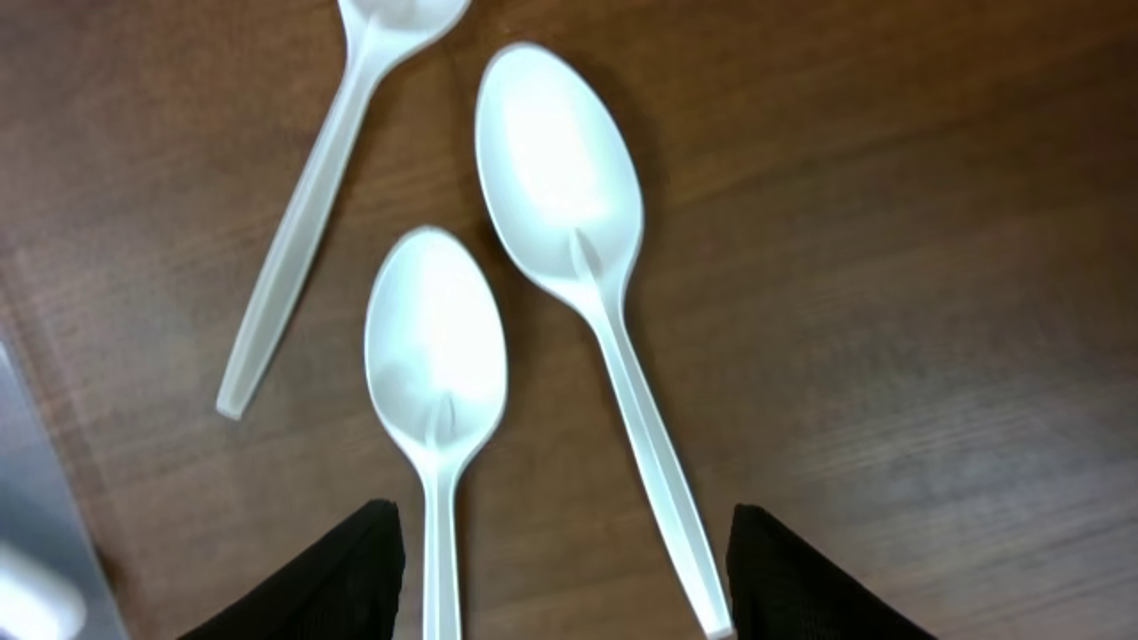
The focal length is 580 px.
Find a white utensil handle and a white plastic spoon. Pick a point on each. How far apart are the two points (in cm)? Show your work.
White utensil handle: at (281, 276), depth ~ 15.8 cm
White plastic spoon: at (393, 27), depth ~ 14.5 cm
Gap across the image ~ 7.1 cm
Depth gap = 15.8 - 14.5 = 1.3 cm
Straight-line distance = sqrt(gap across the image**2 + depth gap**2) = sqrt(7.1**2 + 1.3**2) = 7.2 cm
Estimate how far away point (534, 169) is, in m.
0.151
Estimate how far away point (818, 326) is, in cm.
15.8
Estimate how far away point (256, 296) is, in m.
0.159
